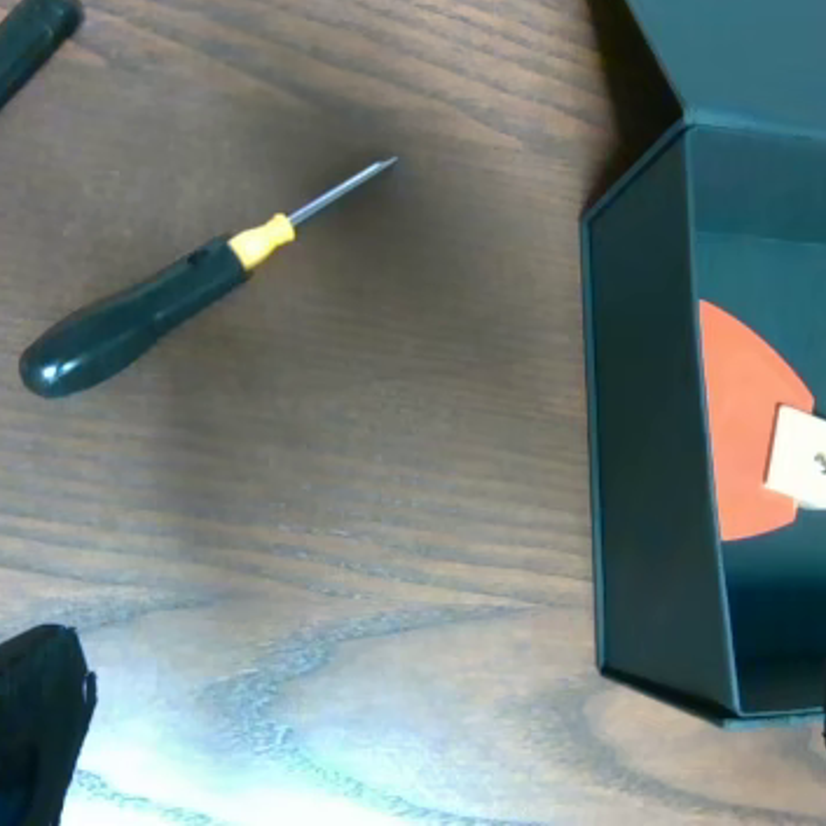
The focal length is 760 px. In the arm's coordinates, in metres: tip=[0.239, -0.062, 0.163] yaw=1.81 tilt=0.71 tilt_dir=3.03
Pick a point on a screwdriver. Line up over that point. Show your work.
Screwdriver: at (85, 349)
Where the gripper would land: (314, 604)
Offset right in the image: about -0.076 m
Offset up in the image: about 0.079 m
Image right, in the arm's axes = (cos(yaw), sin(yaw)) = (cos(1.81), sin(1.81)) = (-0.237, 0.972)
Image up, in the arm's axes = (-sin(yaw), cos(yaw)) = (-0.972, -0.237)
Move = offset right * image right + offset up * image up = -0.076 * (-0.237, 0.972) + 0.079 * (-0.972, -0.237) = (-0.059, -0.093) m
Goal = tip + move = (0.239, -0.062) + (-0.059, -0.093) = (0.180, -0.155) m
Distance to move = sqrt((-0.059)^2 + (-0.093)^2) = 0.110 m
Lined up before moving (within 0.02 m)? 0.110 >= 0.02, so no
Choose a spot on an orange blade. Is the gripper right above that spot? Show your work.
Orange blade: at (754, 382)
Where the gripper would land: (314, 604)
Offset right in the image: about 0.170 m
Offset up in the image: about 0.086 m
Image right, in the arm's axes = (cos(yaw), sin(yaw)) = (cos(1.81), sin(1.81)) = (-0.237, 0.972)
Image up, in the arm's axes = (-sin(yaw), cos(yaw)) = (-0.972, -0.237)
Move = offset right * image right + offset up * image up = 0.170 * (-0.237, 0.972) + 0.086 * (-0.972, -0.237) = (-0.124, 0.145) m
Goal = tip + move = (0.239, -0.062) + (-0.124, 0.145) = (0.115, 0.083) m
Distance to move = sqrt((-0.124)^2 + 0.145^2) = 0.191 m
Lined up (within 0.02 m)? 0.191 >= 0.02, so no
